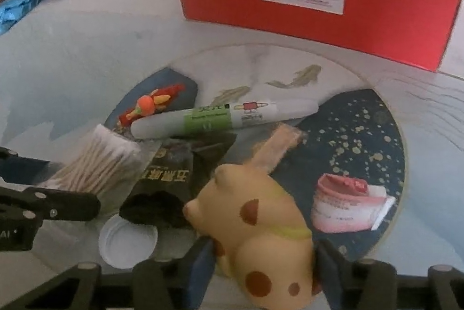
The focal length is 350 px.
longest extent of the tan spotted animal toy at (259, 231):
0.063 m.
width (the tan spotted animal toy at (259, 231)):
0.040 m.
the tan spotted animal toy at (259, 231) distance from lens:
0.131 m.
